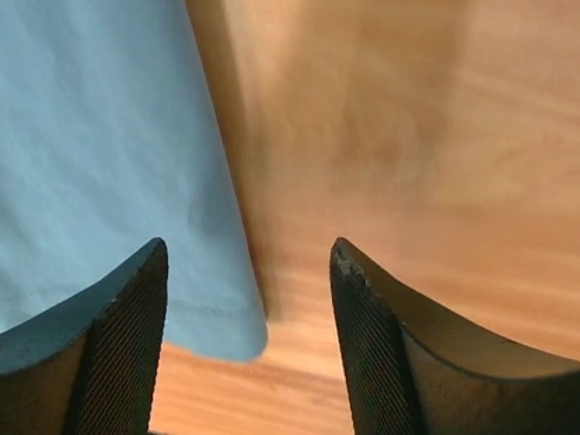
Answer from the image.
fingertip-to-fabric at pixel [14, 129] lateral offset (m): left: 0.075
